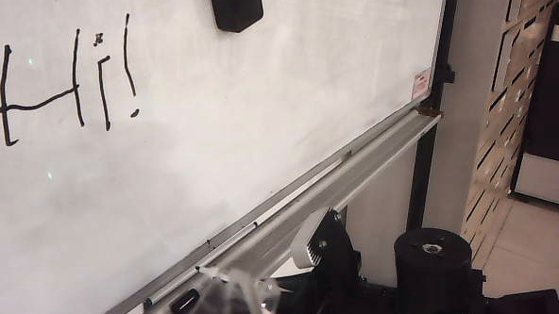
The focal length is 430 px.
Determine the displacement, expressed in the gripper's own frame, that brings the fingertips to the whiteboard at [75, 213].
Left by 6.3 inches, down by 6.8 inches and forward by 8.9 inches
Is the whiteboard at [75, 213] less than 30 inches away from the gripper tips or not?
Yes
